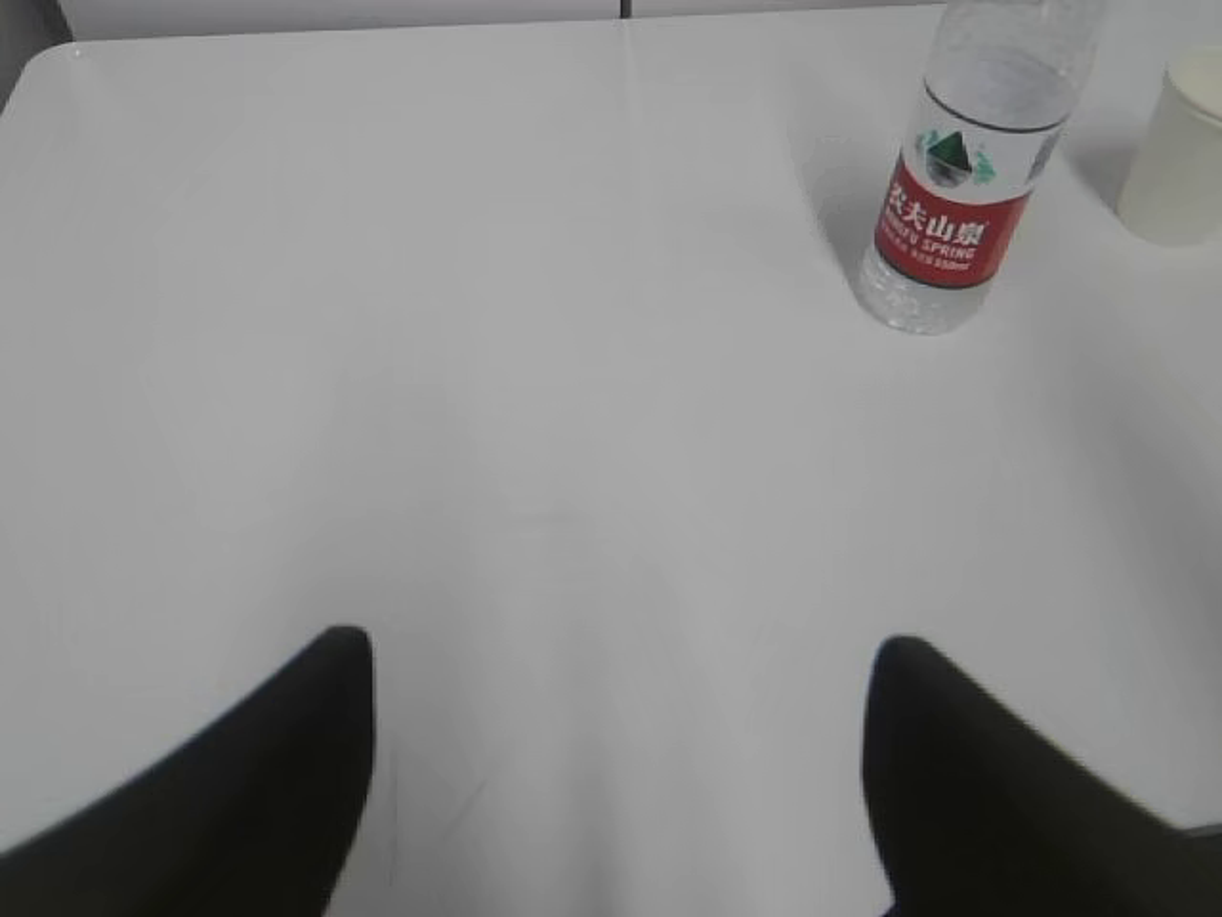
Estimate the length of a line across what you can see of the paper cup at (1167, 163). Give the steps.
Actual size ≈ 8.8 cm
Endpoints: (1167, 67), (1167, 245)
Apparent size = 245 - 67 = 178 px
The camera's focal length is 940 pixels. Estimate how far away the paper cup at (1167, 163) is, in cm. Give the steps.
Distance = focal length × actual size / apparent size = 940 × 8.8 / 178 = 46.5 cm
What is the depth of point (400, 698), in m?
0.344
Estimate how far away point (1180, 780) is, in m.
0.320
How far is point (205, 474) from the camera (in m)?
0.412
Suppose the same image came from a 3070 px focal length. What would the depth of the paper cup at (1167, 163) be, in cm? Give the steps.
Distance = focal length × actual size / apparent size = 3070 × 8.8 / 178 = 151.8 cm
